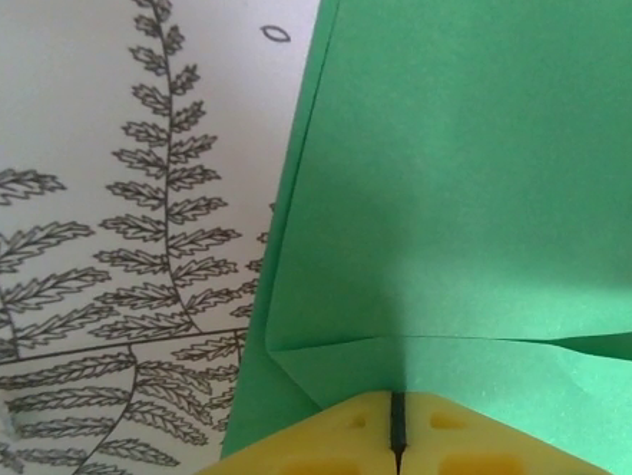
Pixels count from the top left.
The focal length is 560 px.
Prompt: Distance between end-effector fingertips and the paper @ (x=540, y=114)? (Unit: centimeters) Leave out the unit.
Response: 5.5

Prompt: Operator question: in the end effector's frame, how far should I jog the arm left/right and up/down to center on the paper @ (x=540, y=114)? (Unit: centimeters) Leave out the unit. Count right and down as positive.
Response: (2.1, -4.9)

